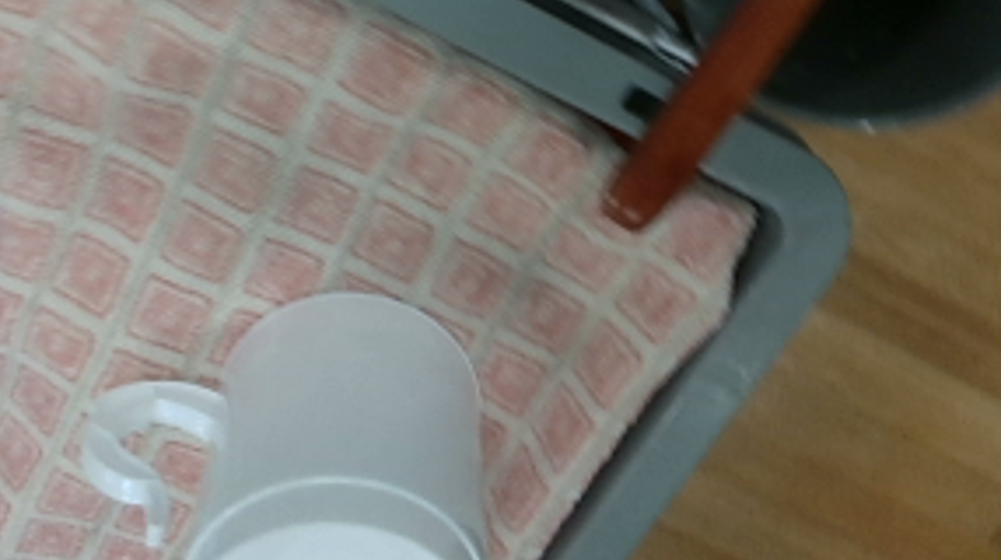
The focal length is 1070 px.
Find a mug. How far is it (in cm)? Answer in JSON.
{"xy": [337, 432], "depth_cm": 23.3}
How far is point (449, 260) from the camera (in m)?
0.28
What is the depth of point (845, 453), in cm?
42.3
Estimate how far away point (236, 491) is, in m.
0.23
